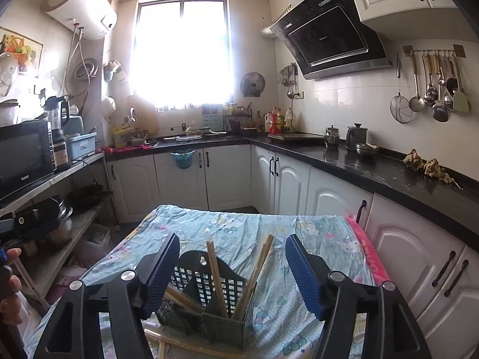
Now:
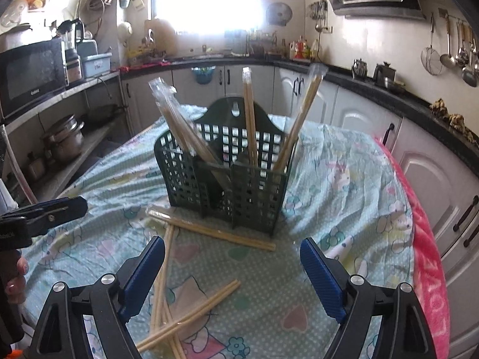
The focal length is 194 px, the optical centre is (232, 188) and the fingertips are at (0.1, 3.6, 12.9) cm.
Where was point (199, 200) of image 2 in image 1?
[183, 325]
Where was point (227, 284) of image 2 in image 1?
out of view
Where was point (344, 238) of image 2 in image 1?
[305, 342]
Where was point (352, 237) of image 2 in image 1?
[311, 342]
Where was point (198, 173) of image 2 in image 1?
[178, 313]
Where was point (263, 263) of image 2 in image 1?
out of view
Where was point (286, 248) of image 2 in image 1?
[254, 358]
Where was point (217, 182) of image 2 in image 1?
[194, 317]
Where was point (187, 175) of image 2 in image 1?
[170, 311]
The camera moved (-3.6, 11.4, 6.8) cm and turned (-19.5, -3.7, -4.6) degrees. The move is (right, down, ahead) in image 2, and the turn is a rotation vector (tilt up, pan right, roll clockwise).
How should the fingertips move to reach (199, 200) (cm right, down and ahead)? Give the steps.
Same point in image 1: (183, 325)
Lens distortion: too large to triangulate
Estimated depth ≈ 27.5 cm
Right of the camera = (x − centre x) × depth / focal length = (199 − 232) × 27.5 / 194 = -4.7 cm
Down from the camera = (y − centre y) × depth / focal length = (200 − 188) × 27.5 / 194 = 1.7 cm
From the fingertips = (right, down, depth) − fingertips = (-4.7, 1.7, 27.5) − (0.1, 3.6, 12.9) = (-4.8, -1.9, 14.6) cm
Would closing now pinch that exact spot? no
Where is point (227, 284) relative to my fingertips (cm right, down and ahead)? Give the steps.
Same point in image 1: out of view, so can't triangulate
Estimated depth ≈ 20.7 cm
Right of the camera ≈ -0.6 cm
Down from the camera ≈ 11.1 cm
From the fingertips = (right, down, depth) − fingertips = (-0.6, 11.1, 20.7) − (0.1, 3.6, 12.9) = (-0.7, 7.5, 7.8) cm
Would closing now pinch that exact spot? no
